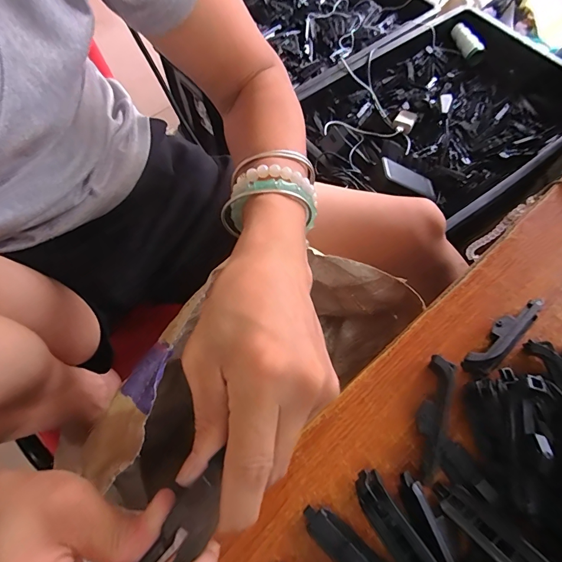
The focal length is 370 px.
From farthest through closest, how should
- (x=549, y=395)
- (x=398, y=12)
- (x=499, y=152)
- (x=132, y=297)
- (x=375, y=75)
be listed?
(x=398, y=12) → (x=375, y=75) → (x=499, y=152) → (x=132, y=297) → (x=549, y=395)

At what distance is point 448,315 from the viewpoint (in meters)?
0.269

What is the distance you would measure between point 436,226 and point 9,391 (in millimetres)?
421

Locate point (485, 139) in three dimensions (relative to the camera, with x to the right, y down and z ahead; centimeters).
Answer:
(42.7, -29.5, 77.9)

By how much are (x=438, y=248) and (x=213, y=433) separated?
0.379 m

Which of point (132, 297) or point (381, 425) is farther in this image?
point (132, 297)

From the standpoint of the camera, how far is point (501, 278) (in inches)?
11.05

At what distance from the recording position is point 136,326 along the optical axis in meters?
0.414

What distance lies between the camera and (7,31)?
0.513 feet

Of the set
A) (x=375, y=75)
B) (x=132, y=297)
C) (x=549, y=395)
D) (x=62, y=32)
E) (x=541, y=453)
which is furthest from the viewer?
(x=375, y=75)

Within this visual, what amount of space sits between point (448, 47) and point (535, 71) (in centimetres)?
20.2

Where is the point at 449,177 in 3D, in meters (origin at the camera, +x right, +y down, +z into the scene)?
(0.334, -0.204, 0.739)

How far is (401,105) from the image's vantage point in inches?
32.21

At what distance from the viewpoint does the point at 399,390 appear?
0.246 m

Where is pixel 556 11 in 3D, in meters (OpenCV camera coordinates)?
(0.821, -0.803, 1.112)

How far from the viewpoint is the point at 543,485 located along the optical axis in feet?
0.648

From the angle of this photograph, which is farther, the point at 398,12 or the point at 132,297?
the point at 398,12

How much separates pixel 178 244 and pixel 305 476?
0.897 feet

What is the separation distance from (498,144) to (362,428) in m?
0.761

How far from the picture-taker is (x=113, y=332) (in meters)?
0.391

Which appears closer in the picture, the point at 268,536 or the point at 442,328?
the point at 268,536

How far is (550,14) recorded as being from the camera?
112.8 cm

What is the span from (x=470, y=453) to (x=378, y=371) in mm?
71
